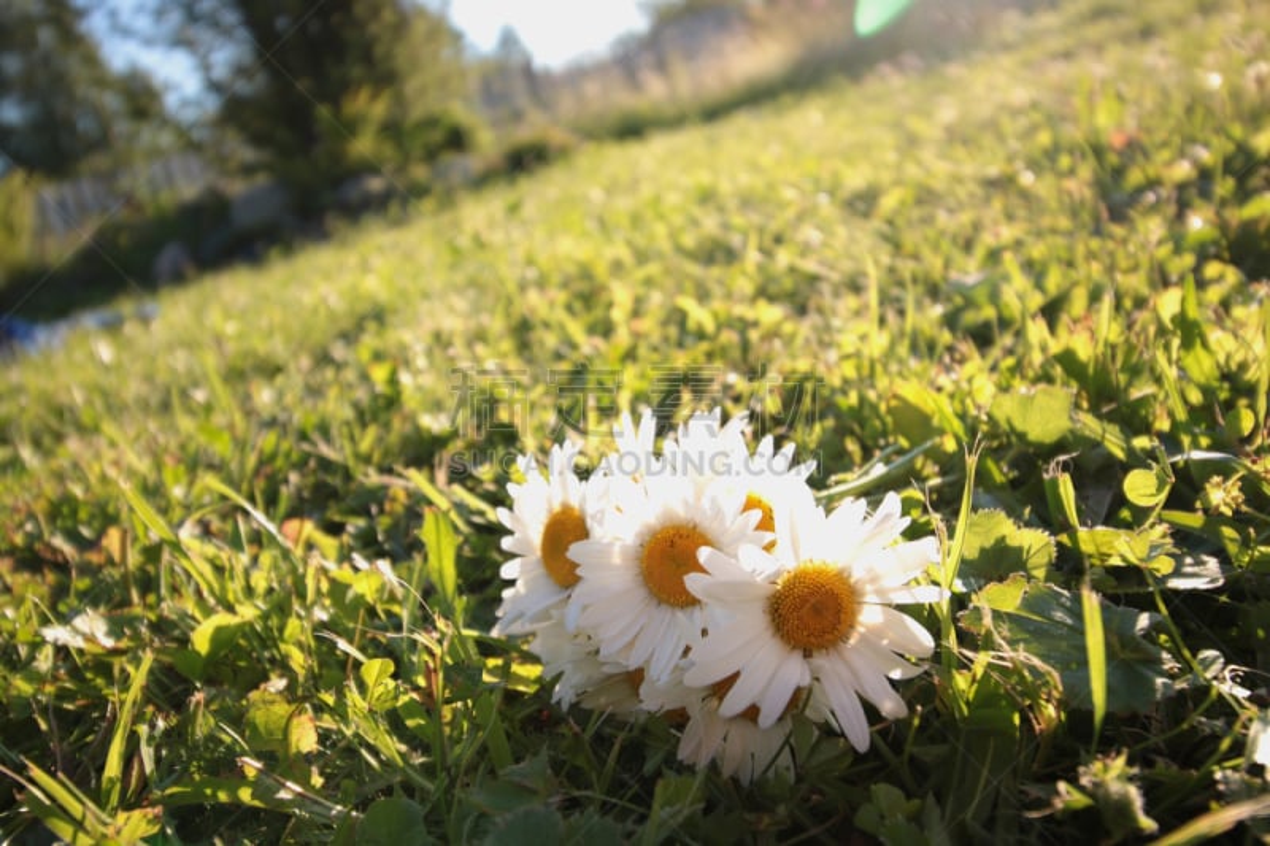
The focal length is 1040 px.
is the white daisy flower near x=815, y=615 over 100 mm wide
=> No.
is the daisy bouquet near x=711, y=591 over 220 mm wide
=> No.
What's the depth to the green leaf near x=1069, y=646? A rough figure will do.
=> About 226 mm.
